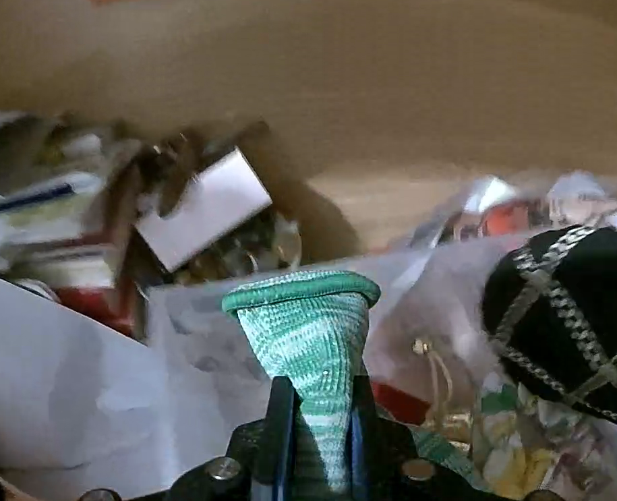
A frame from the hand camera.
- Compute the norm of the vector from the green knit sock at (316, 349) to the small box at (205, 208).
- About 13.4 centimetres, straight-line.
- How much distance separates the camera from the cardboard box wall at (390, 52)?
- The depth is 25.6 centimetres.
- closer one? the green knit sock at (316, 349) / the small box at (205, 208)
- The green knit sock is closest.
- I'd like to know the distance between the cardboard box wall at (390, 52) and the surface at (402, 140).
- 7.0 centimetres or so.
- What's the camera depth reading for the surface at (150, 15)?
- Roughly 21.0 centimetres.
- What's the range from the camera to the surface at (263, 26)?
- I'd say 23.1 centimetres.
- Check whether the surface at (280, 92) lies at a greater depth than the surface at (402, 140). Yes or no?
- no
